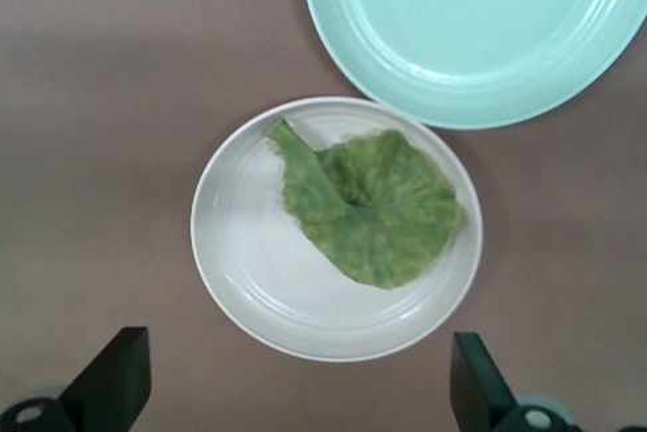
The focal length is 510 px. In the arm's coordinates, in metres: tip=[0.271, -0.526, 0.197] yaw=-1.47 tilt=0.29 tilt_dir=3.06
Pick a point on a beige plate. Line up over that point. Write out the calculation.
Beige plate: at (238, 276)
Where the gripper would land: (332, 151)
Gap right in the image: about -0.071 m
Gap up in the image: about -0.096 m
Image right, in the arm's axes = (cos(yaw), sin(yaw)) = (cos(-1.47), sin(-1.47)) = (0.101, -0.995)
Image up, in the arm's axes = (-sin(yaw), cos(yaw)) = (0.995, 0.101)
Move = gap right * image right + gap up * image up = -0.071 * (0.101, -0.995) + (-0.096) * (0.995, 0.101) = (-0.103, 0.061) m
New position = tip + move = (0.271, -0.526) + (-0.103, 0.061) = (0.168, -0.465) m
Distance to move = sqrt((-0.103)^2 + 0.061^2) = 0.120 m
Lined up to begin with (within 0.02 m)? 0.120 >= 0.02, so no
